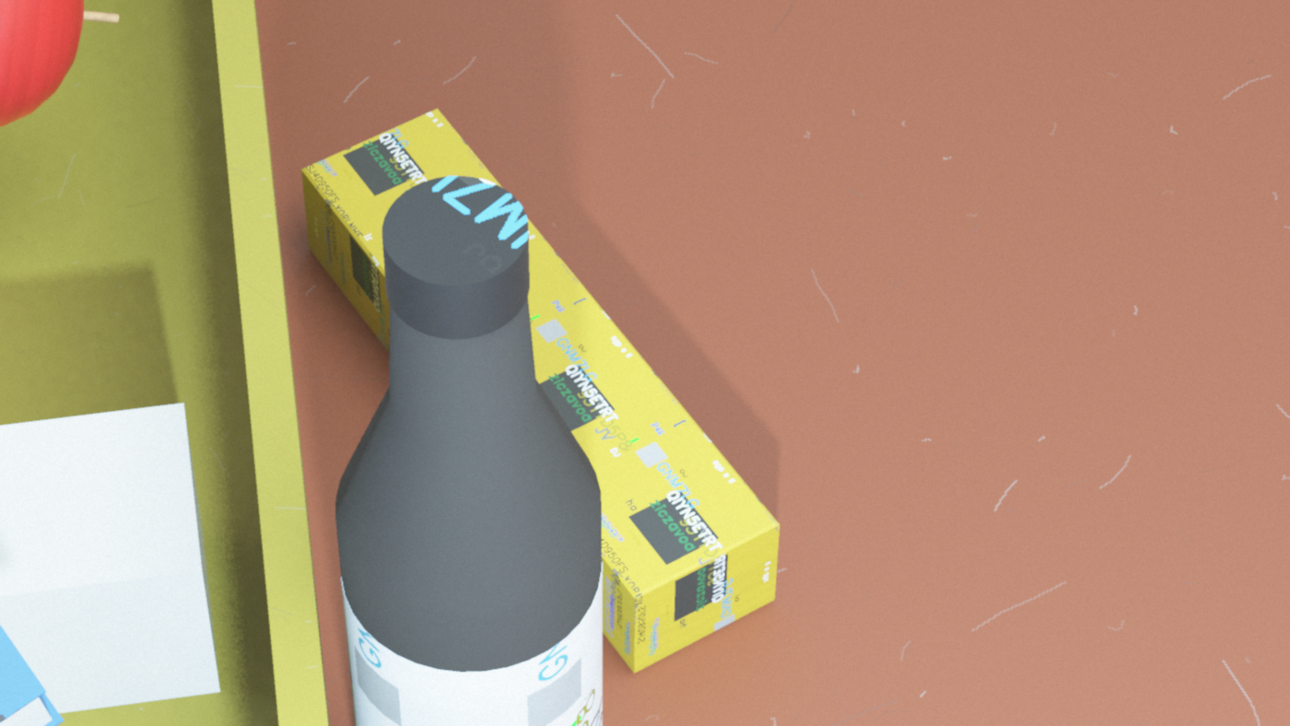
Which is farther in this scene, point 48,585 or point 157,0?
point 157,0

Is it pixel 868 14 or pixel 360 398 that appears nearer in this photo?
pixel 360 398

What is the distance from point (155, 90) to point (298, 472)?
0.886 feet

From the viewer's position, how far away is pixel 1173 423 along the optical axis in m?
0.975

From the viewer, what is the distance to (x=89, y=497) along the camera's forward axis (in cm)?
88.3

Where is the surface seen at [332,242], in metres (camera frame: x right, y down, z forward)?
(-0.089, -0.034, 0.990)

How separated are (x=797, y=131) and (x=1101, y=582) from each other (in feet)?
0.602

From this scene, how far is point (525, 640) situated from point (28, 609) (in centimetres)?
15.8

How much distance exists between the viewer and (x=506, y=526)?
75.4cm

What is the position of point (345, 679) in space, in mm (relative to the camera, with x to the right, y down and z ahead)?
(-79, 84, 918)

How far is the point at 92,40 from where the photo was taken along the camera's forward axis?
1062 mm

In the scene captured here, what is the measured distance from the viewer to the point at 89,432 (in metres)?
0.897

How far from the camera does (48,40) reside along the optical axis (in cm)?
91.8

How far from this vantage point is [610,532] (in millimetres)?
905

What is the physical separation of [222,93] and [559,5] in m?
0.212

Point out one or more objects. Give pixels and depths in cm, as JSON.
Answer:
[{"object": "bottle", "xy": [468, 491], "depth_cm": 74.7}]

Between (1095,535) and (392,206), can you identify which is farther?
(1095,535)

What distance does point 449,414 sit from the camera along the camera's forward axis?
73.3 centimetres
